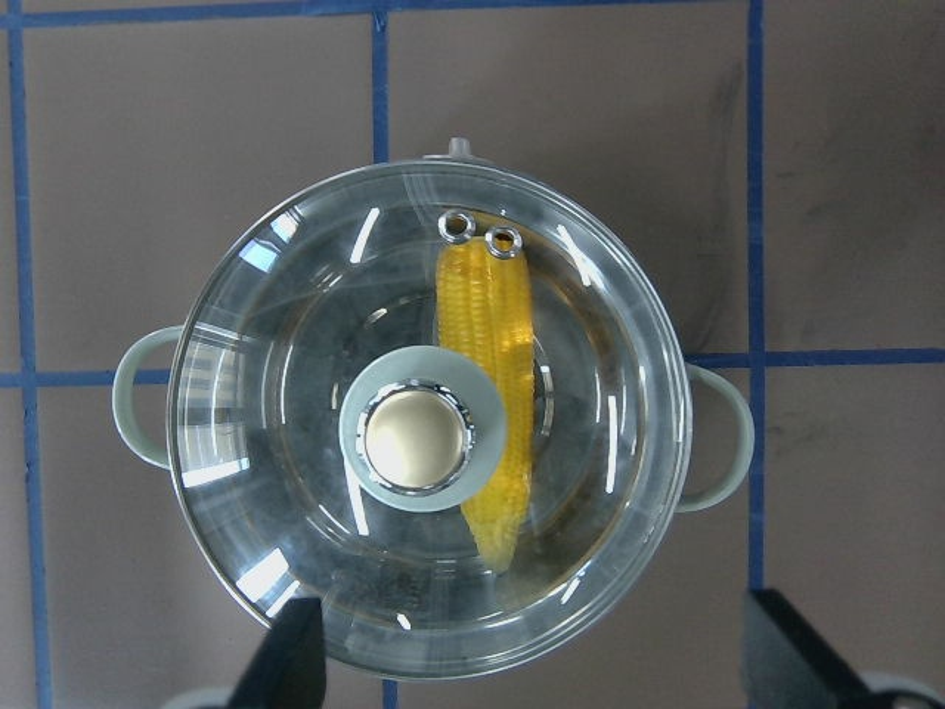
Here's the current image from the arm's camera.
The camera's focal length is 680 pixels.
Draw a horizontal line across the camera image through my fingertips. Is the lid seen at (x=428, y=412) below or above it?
above
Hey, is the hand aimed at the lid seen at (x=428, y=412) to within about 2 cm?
no
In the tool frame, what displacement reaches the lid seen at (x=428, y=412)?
left by 3.0 cm, up by 2.8 cm, forward by 10.0 cm
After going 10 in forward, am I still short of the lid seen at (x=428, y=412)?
no
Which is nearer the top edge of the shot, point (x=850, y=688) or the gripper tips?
the gripper tips
